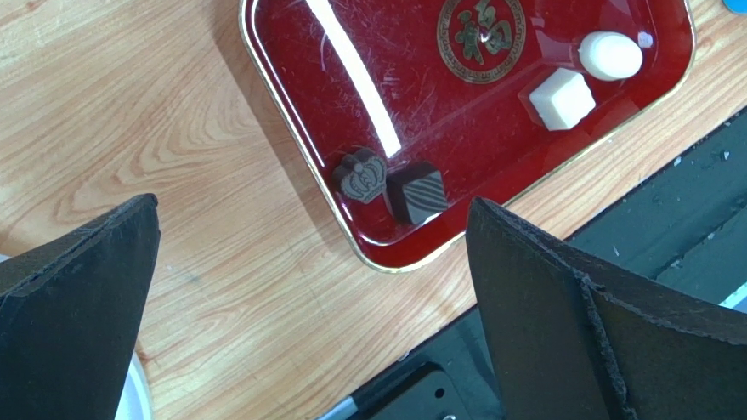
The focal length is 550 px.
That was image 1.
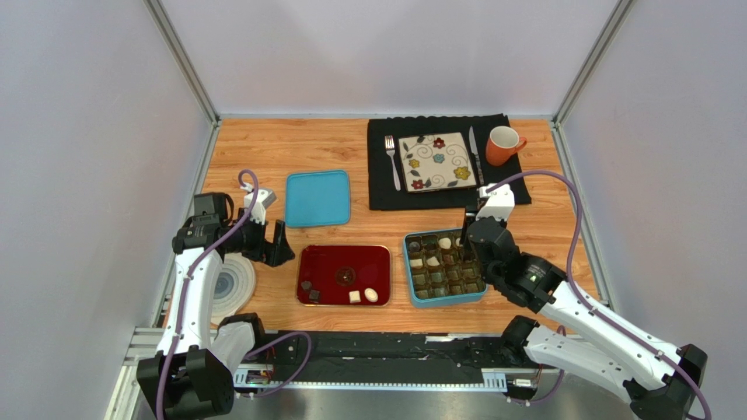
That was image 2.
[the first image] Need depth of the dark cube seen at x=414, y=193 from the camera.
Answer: 27.8 centimetres
